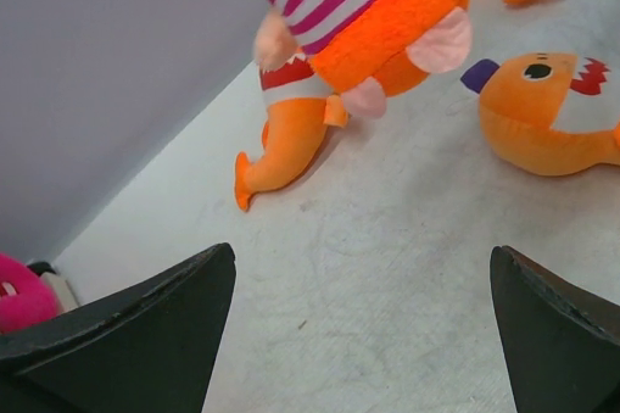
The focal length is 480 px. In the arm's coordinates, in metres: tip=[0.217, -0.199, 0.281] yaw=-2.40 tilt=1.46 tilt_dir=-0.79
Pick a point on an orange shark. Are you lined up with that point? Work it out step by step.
Orange shark: at (559, 115)
Spot straight below the gripper: (491, 401)
Gap right in the picture ~ 0.085 m
Gap up in the picture ~ 0.183 m
Picture right, in the arm's axes = (cos(yaw), sin(yaw)) = (cos(-2.40), sin(-2.40)) = (-0.737, -0.675)
Picture up, in the arm's axes = (-sin(yaw), cos(yaw)) = (0.675, -0.737)
Move = gap right * picture right + gap up * picture up = 0.085 * (-0.737, -0.675) + 0.183 * (0.675, -0.737) = (0.061, -0.192) m
New position = tip + move = (0.217, -0.199) + (0.061, -0.192) = (0.278, -0.391) m
Length of the move = sqrt(0.061**2 + (-0.192)**2) = 0.201 m
Lined up (within 0.02 m)? 0.201 >= 0.02, so no
